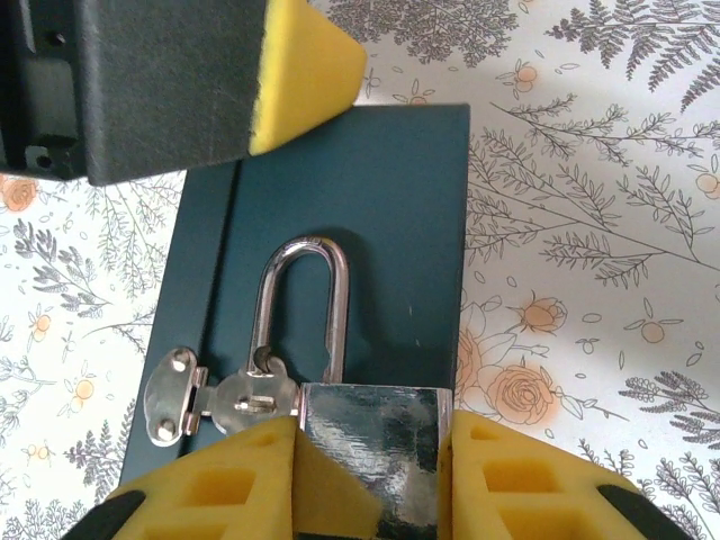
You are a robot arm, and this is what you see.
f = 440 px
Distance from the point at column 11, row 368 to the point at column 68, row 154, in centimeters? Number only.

26.2

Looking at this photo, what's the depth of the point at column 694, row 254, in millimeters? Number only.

201

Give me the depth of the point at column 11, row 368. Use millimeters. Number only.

280

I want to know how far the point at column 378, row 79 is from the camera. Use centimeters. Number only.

26.5

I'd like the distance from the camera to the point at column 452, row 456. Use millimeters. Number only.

73

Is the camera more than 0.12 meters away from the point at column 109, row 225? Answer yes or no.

yes

